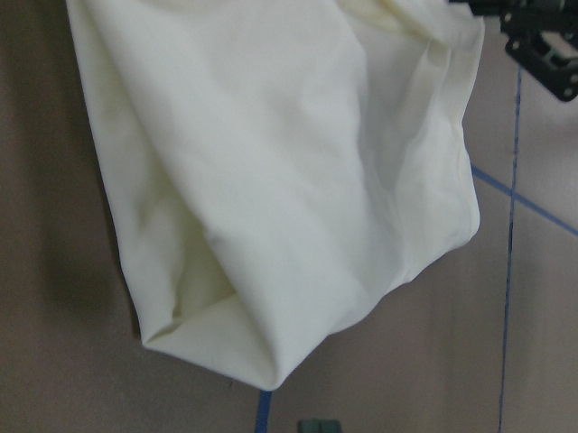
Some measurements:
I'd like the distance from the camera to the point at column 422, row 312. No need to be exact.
approximately 40 cm
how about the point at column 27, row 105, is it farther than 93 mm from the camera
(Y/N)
Y
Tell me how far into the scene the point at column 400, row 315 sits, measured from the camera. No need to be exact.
approximately 38 cm
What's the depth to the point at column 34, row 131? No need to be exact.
approximately 19 cm
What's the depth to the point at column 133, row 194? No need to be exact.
approximately 21 cm
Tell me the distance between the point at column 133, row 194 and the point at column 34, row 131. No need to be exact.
approximately 5 cm
